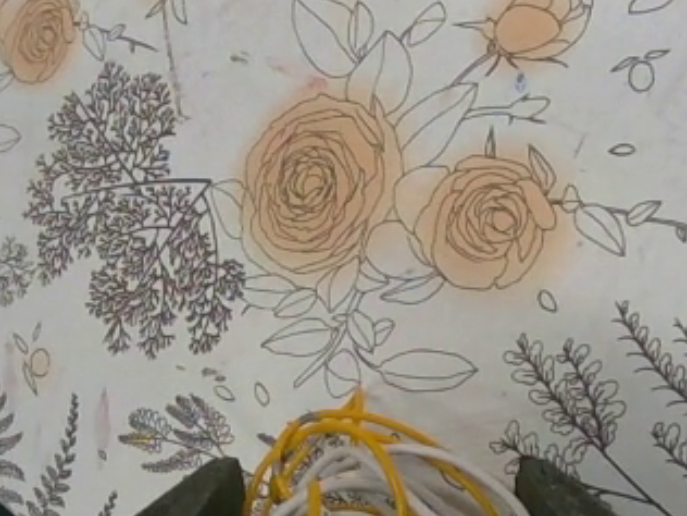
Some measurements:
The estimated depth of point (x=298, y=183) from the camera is nineteen centimetres.
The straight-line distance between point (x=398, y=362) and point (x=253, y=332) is four centimetres.
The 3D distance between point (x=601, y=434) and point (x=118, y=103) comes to fifteen centimetres.
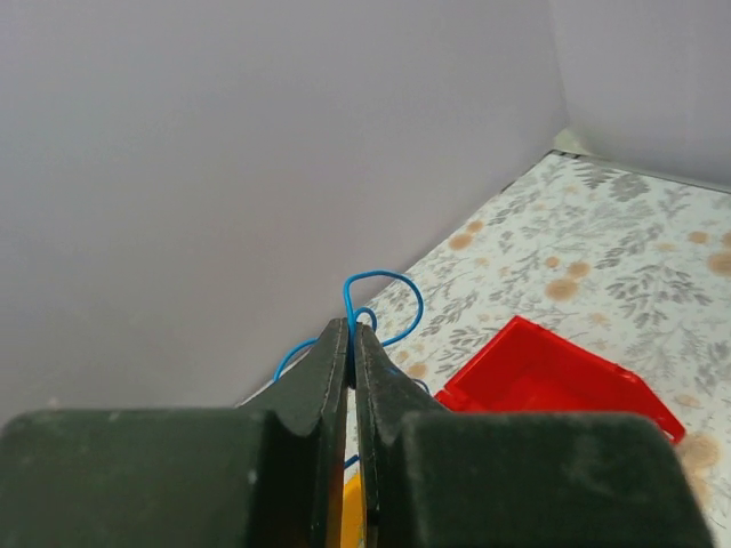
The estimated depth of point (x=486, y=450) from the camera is three centimetres.
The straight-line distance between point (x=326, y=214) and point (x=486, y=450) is sixty-three centimetres.
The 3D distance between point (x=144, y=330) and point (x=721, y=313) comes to sixty-nine centimetres.
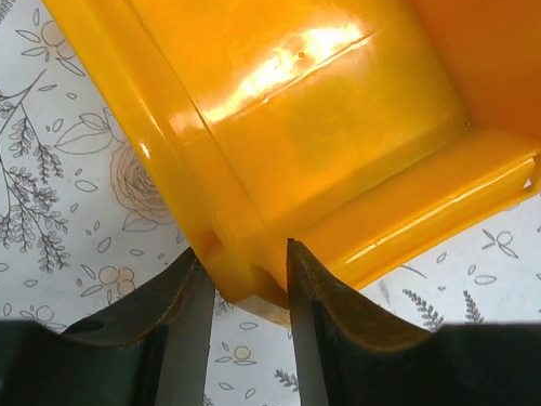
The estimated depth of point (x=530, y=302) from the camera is twenty centimetres.
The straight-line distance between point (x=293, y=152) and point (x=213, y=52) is five centimetres.
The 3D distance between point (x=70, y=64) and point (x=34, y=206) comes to six centimetres.
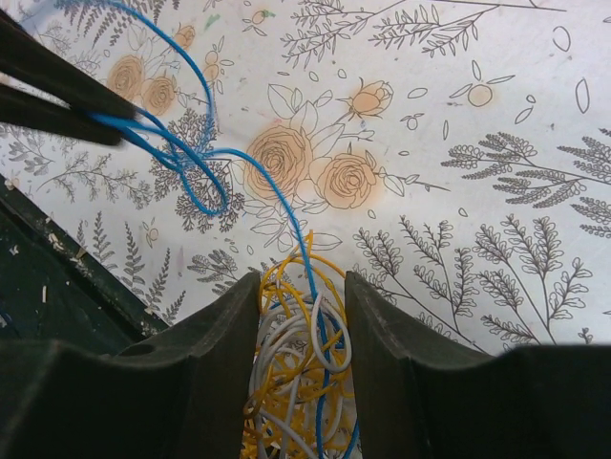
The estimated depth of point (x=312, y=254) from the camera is eighteen centimetres.
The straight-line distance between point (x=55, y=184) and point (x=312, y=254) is twenty-two centimetres.
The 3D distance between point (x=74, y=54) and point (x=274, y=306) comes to twenty-seven centimetres.
